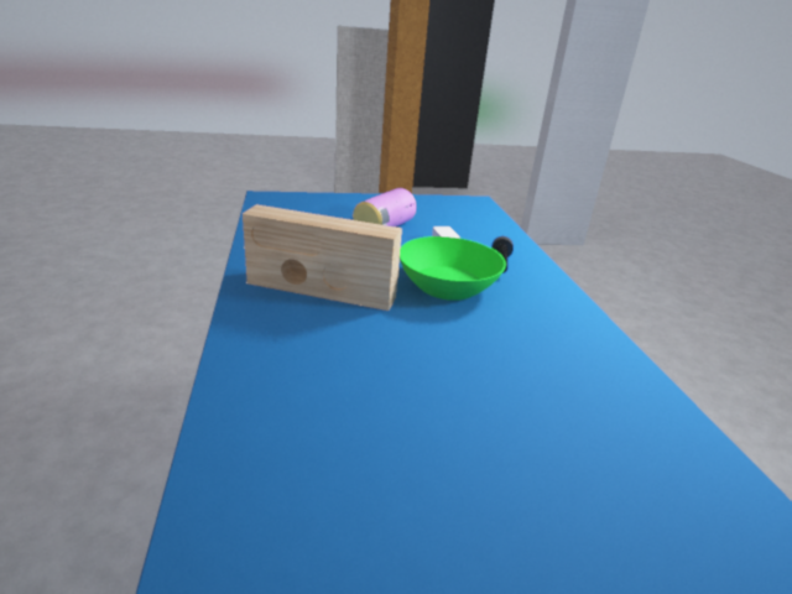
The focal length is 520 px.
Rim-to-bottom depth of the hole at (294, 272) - 30 millimeters
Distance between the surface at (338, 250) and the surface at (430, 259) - 196 millimeters
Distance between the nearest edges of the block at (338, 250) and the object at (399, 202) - 192 millimeters
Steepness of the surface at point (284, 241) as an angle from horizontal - 89°
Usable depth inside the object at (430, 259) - 42 millimeters
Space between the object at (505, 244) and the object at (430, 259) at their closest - 18 millimeters
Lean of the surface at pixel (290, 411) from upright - 90°
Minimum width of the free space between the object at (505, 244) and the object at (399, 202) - 175 millimeters
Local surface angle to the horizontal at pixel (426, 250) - 58°
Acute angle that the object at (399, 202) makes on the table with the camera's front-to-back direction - 32°
